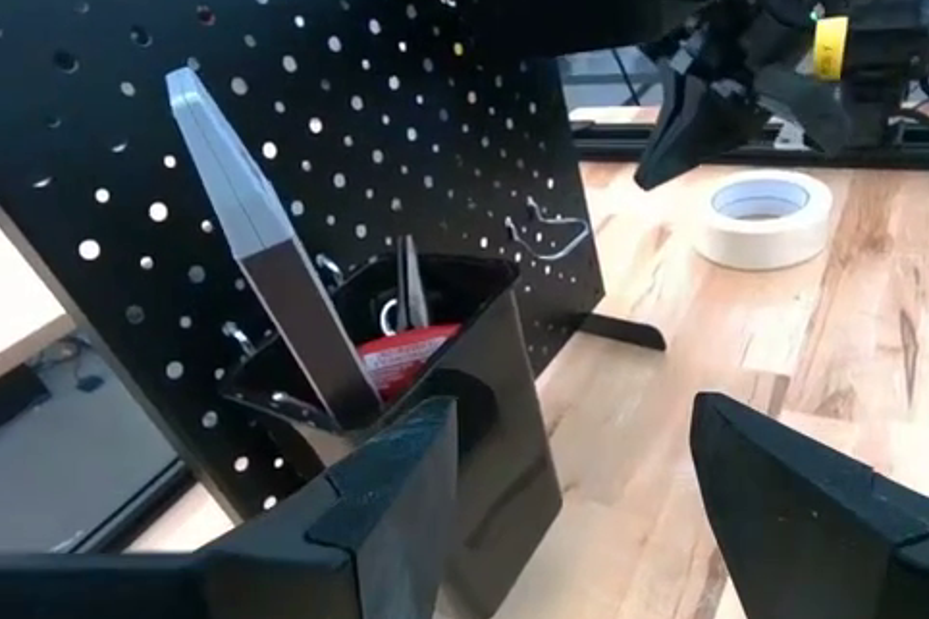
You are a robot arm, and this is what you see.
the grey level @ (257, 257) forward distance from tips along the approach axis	2.3 inches
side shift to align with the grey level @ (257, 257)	3.1 inches to the left
